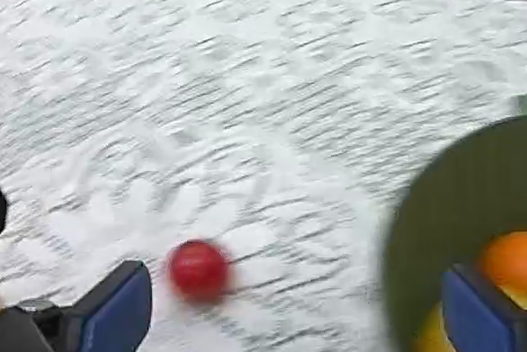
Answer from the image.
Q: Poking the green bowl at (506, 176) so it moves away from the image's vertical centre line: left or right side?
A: left
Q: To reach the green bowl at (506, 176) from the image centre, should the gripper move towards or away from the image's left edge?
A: away from
